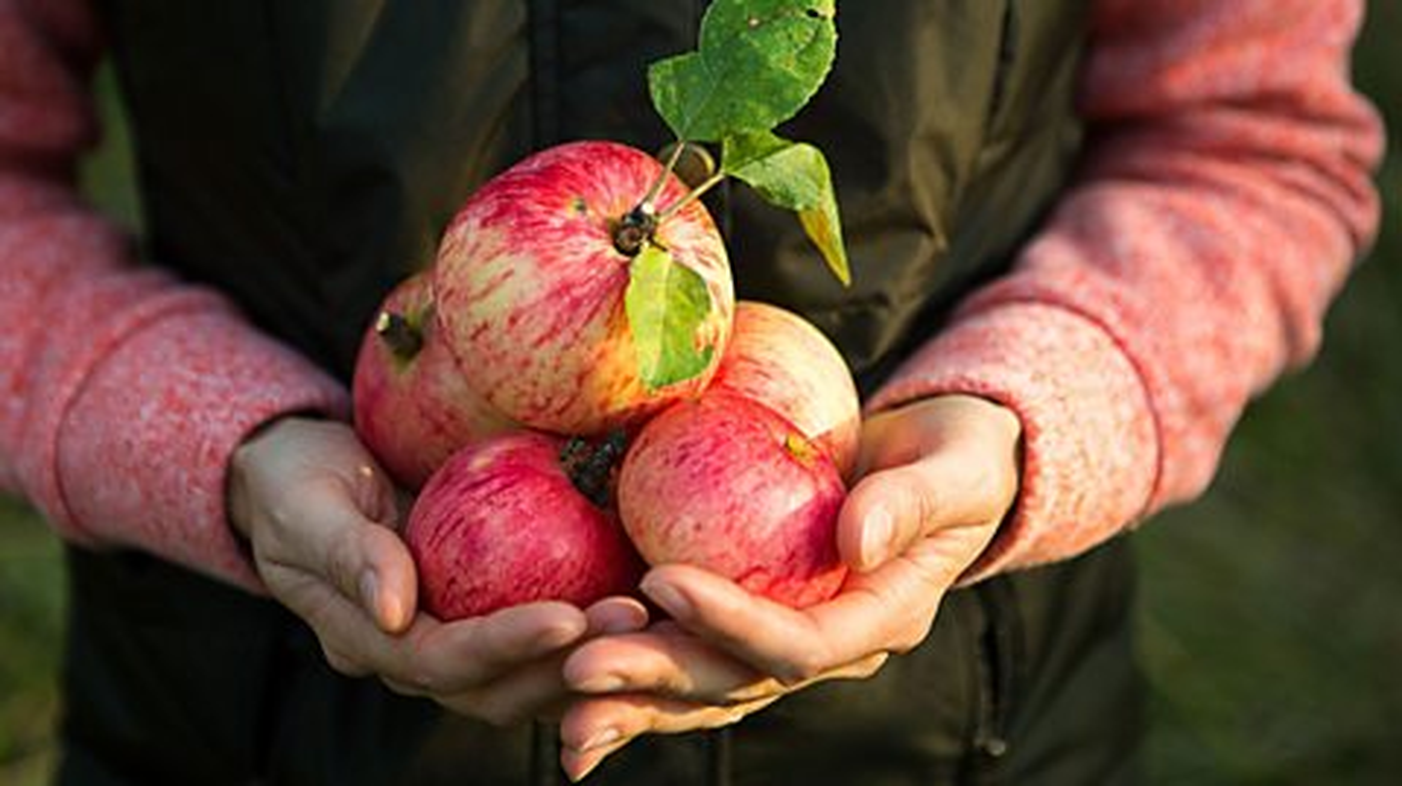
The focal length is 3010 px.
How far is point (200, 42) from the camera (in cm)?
88.9
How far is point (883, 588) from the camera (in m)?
0.787
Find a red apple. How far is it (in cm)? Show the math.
Pixel: (568, 287)
Opposite edges: (535, 425), (603, 144)
Apparent span = sqrt((603 - 535)**2 + (425 - 144)**2) = 289 px
Physical span ~ 7.5 cm
Distance = focal length * physical span / apparent span = 3010 * 7.5 / 289 = 78.1 cm
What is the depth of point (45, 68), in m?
0.941
